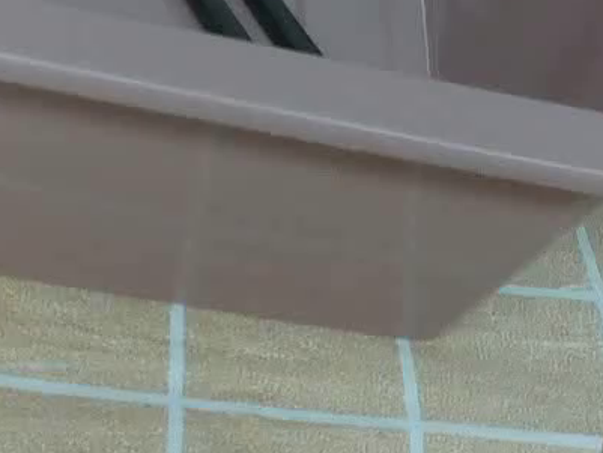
The actual distance between pixel (26, 234) and pixel (558, 271) is close to 126 millimetres.
The estimated depth of pixel (184, 331) from the camera is 268 millimetres.
From the camera's viewpoint, the closer of pixel (250, 29) and pixel (51, 361) is pixel (51, 361).
From pixel (184, 331) to pixel (51, 361) it is 27 millimetres.
The estimated distance from pixel (250, 29) to pixel (107, 363) is 105 millimetres.
Relative to the camera, pixel (558, 271) is deeper than pixel (107, 363) by 51 millimetres.
